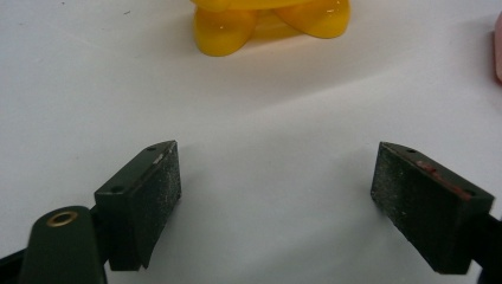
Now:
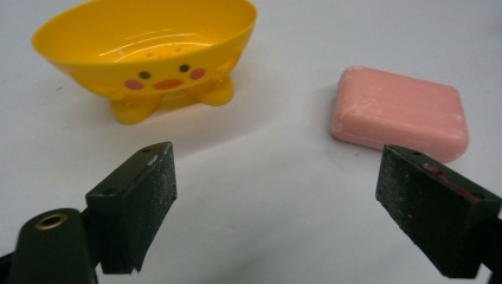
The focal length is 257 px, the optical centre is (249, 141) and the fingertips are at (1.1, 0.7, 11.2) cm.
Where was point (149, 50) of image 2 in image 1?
out of view
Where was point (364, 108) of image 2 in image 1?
out of view
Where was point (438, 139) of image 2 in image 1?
out of view
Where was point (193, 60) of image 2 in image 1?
out of view
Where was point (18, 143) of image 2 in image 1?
[84, 73]
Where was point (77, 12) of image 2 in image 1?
out of view
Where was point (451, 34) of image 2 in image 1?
out of view
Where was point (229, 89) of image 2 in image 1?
[344, 17]
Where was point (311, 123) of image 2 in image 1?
[461, 65]
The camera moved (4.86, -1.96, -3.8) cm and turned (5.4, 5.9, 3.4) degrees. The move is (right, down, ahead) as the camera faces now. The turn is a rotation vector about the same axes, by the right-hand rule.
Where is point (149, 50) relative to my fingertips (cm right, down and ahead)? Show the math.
Same point in image 1: out of view, so can't triangulate
Depth ≈ 18.0 cm
Right of the camera = (x - centre x) * depth / focal length = (149 - 249) * 18.0 / 257 = -7.0 cm
Down from the camera = (y - centre y) * depth / focal length = (50 - 141) * 18.0 / 257 = -6.4 cm
Offset = (right, down, depth) - fingertips = (-7.0, -6.4, 18.0) - (1.1, 0.7, 11.2) = (-8.1, -7.1, 6.8) cm
Is that point where the fingertips would close? no
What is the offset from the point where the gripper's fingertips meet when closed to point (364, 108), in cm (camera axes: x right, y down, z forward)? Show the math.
Same point in image 1: out of view, so can't triangulate
Depth ≈ 15.3 cm
Right of the camera = (x - centre x) * depth / focal length = (364 - 249) * 15.3 / 257 = 6.8 cm
Down from the camera = (y - centre y) * depth / focal length = (108 - 141) * 15.3 / 257 = -2.0 cm
Offset = (right, down, depth) - fingertips = (6.8, -2.0, 15.3) - (1.1, 0.7, 11.2) = (5.7, -2.7, 4.1) cm
Is that point where the fingertips would close? no
